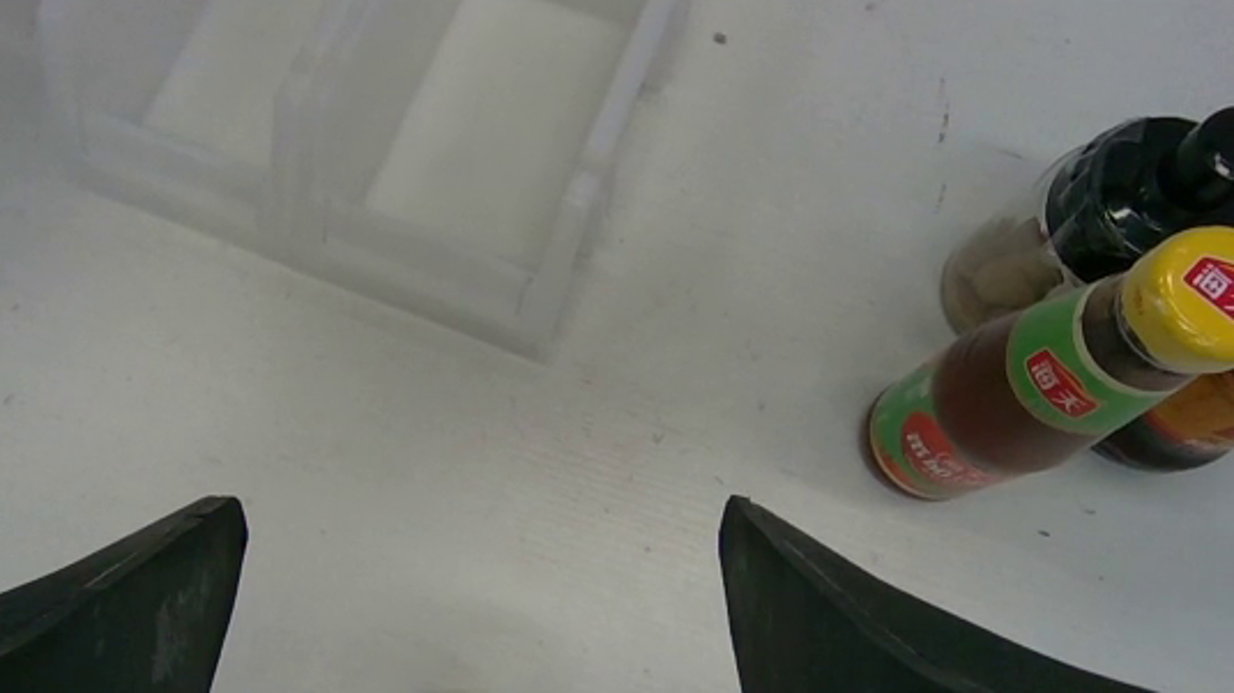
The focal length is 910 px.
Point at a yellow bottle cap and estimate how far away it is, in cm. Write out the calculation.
Location: (1189, 293)
Edges: (1186, 231), (1186, 371)
Span in pixels = 371 − 231 = 140 px
Physical span ≈ 3.2 cm
Depth = focal length × physical span / span in pixels = 910 × 3.2 / 140 = 20.8 cm
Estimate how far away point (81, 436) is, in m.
0.410
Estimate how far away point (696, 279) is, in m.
0.408
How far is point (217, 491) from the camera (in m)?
0.401
